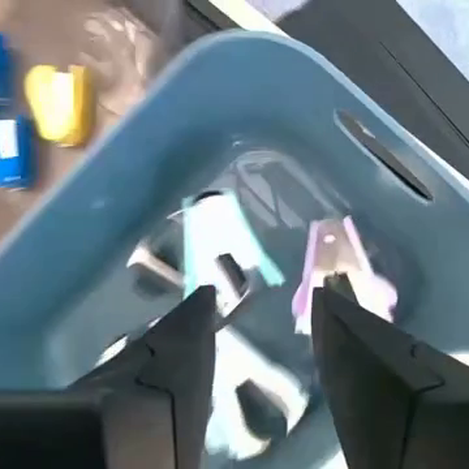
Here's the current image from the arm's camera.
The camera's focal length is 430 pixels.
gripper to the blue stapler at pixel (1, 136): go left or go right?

left

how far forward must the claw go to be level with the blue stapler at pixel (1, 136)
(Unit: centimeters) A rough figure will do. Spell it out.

twelve centimetres

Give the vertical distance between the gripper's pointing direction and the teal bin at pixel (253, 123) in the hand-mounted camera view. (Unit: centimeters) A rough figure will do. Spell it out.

three centimetres up

